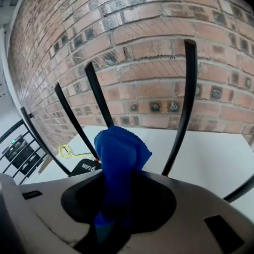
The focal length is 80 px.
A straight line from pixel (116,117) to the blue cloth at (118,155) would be 280 millimeters long.
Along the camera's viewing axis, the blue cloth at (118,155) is 91 millimeters out.
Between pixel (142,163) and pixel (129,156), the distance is 26 millimeters.
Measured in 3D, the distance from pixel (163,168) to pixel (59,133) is 987 millimeters.
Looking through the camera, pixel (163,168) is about 191 millimeters away.
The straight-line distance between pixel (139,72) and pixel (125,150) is 243 millimeters.
